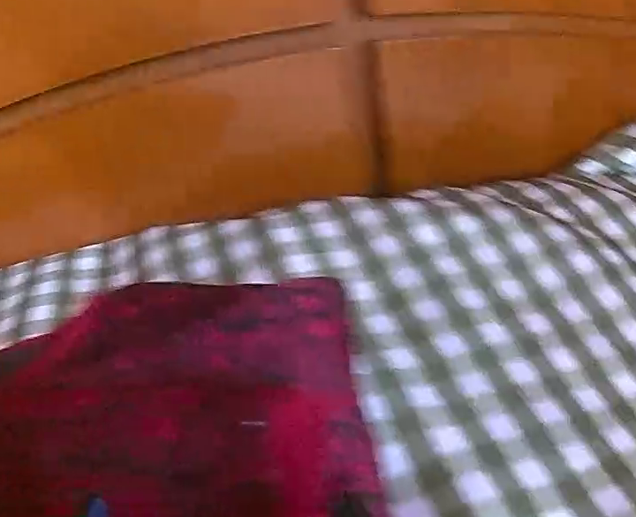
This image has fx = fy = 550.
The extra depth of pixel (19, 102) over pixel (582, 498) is 14.8 centimetres.
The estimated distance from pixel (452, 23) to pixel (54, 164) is 32.8 centimetres.
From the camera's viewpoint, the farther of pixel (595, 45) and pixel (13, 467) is pixel (595, 45).
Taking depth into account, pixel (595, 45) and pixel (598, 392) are 34.9 centimetres apart.
